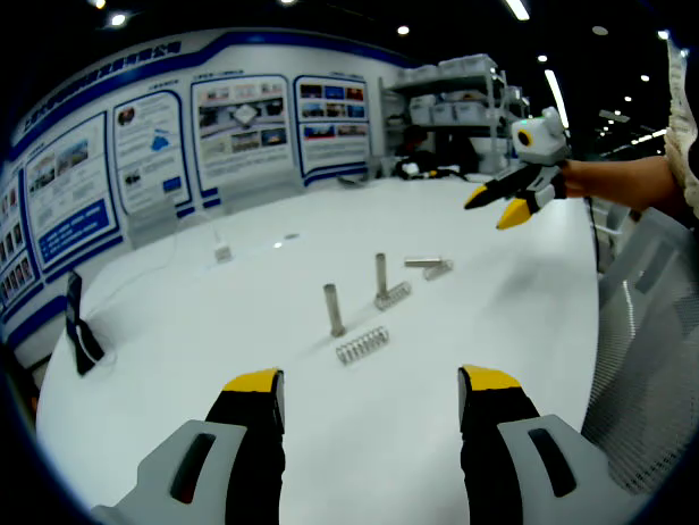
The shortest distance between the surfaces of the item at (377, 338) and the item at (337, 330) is 15 mm.
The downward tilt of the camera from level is 26°.
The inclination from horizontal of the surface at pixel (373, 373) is 0°.
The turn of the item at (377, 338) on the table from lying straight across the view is 33°.
